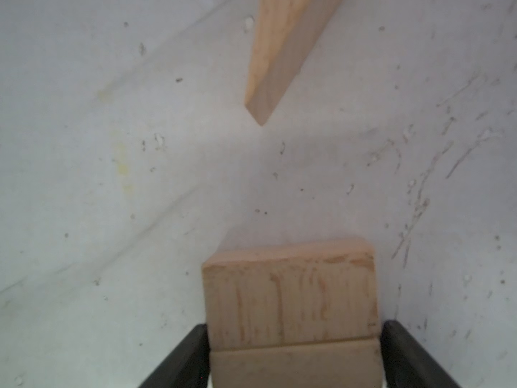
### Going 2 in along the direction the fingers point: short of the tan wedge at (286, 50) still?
no

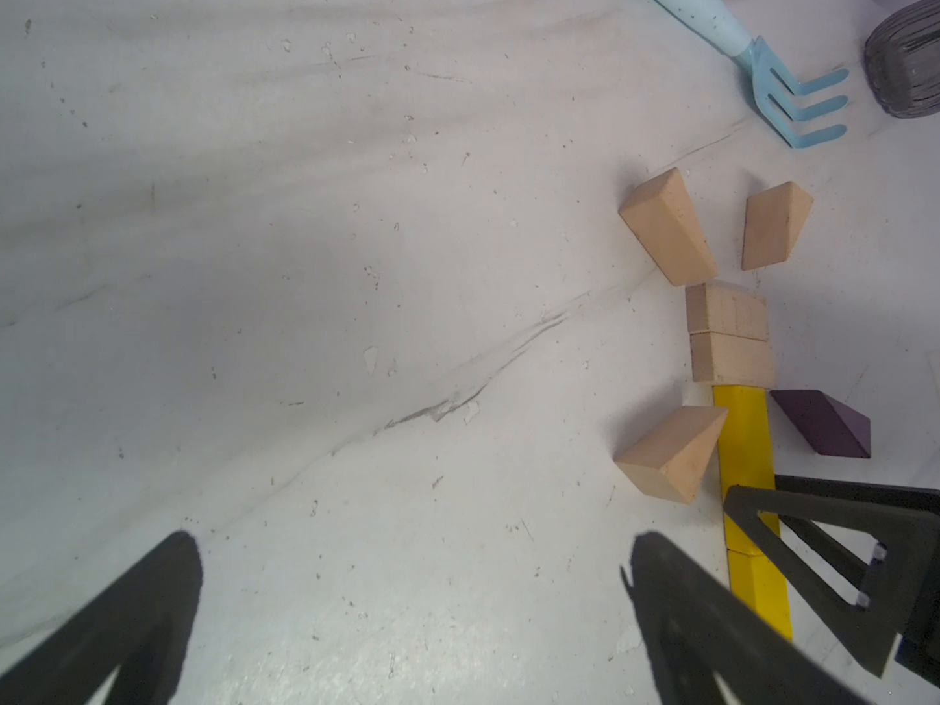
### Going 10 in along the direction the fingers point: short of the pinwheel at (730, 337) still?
no

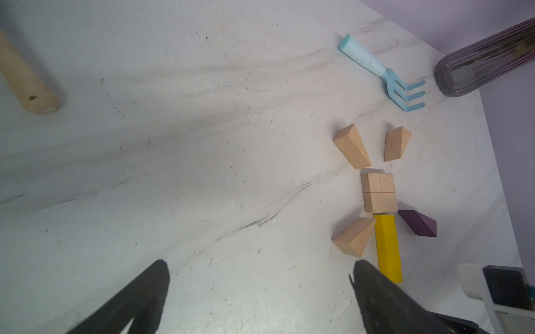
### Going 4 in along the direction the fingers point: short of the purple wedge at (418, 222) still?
yes

